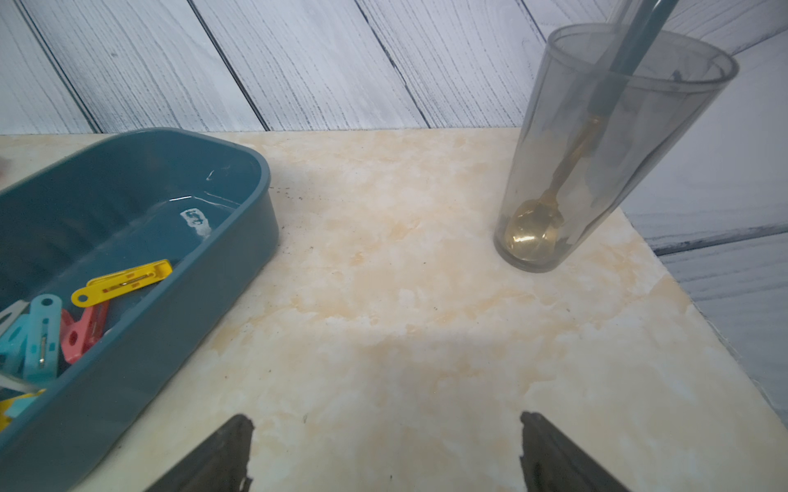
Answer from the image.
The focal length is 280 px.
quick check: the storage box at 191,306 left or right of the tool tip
Left, that's it.
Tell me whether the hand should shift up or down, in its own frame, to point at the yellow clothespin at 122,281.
The gripper should go down.
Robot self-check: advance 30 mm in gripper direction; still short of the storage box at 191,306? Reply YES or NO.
YES
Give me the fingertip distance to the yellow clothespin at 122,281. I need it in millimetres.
About 237 mm from the yellow clothespin at 122,281.
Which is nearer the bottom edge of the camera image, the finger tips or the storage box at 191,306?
The finger tips are closer to the bottom edge than the storage box at 191,306.
